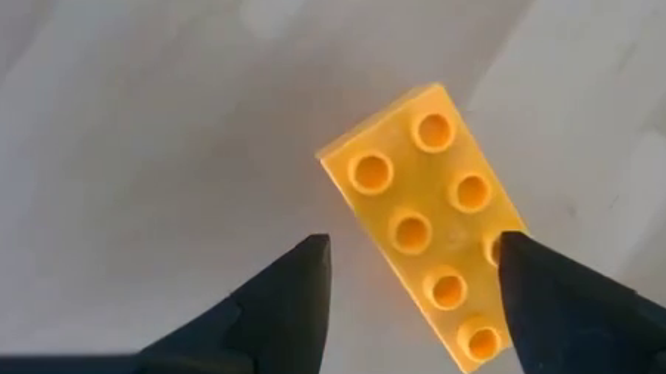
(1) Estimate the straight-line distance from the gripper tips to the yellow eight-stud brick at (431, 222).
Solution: 0.011 m.
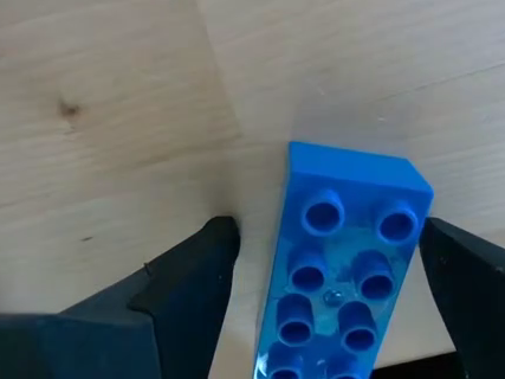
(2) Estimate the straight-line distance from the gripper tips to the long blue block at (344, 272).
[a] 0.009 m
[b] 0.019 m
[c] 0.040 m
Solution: b
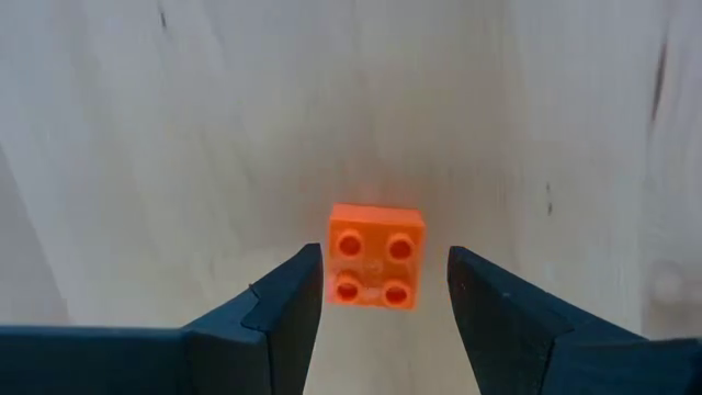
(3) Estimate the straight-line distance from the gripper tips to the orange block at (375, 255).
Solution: 0.005 m.
